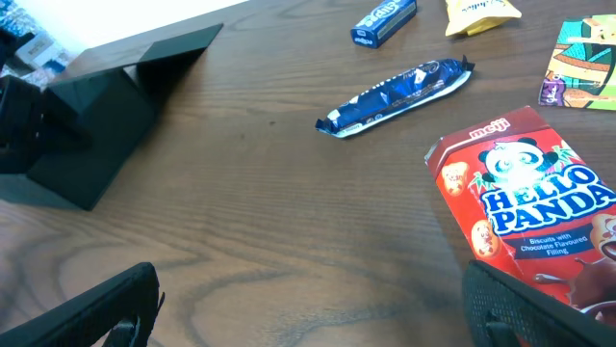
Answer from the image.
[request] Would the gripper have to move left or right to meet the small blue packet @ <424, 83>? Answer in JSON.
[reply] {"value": "right"}
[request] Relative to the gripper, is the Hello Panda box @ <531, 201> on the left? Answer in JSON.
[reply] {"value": false}
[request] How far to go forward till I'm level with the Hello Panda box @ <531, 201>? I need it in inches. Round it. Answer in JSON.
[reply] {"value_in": 3}
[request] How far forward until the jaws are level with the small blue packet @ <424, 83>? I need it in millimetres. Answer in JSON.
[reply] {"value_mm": 212}
